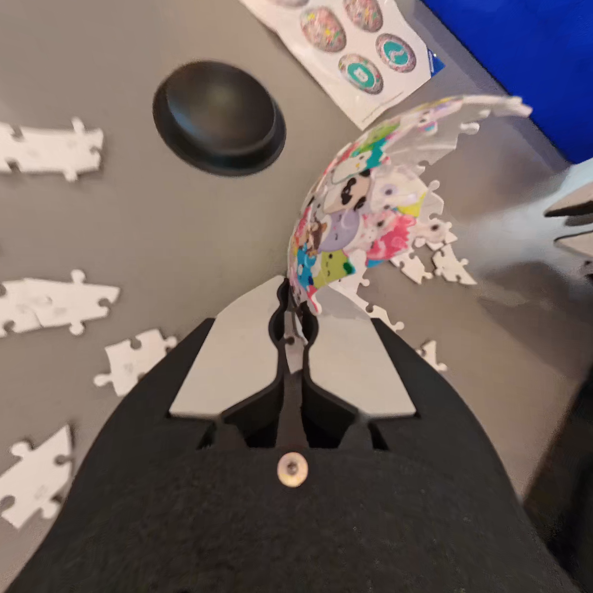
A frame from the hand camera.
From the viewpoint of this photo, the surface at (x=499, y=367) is 21 centimetres away.
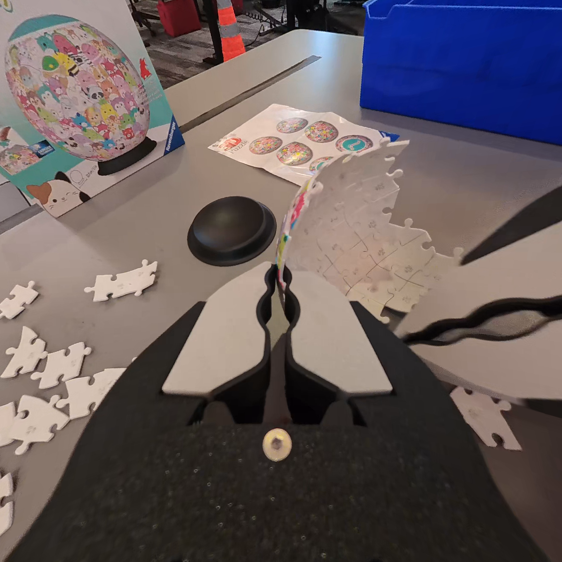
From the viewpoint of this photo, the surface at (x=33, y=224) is 28 centimetres away.
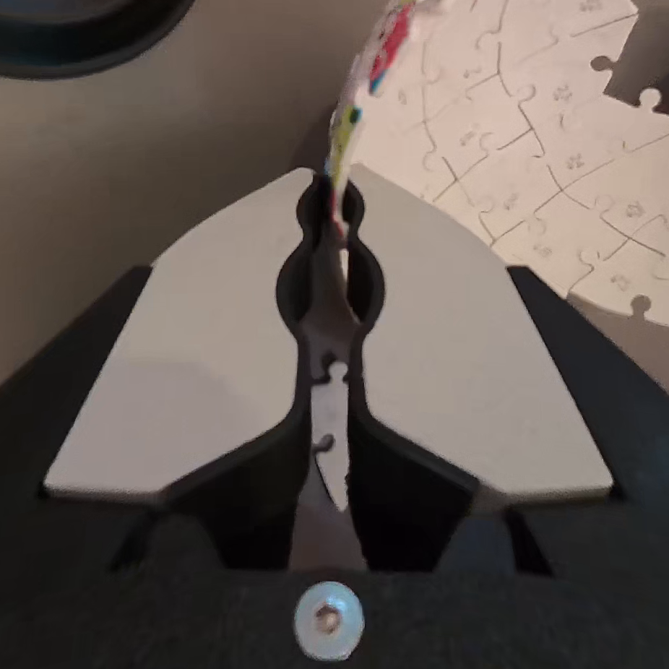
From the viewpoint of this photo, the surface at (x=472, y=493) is 7 centimetres away.
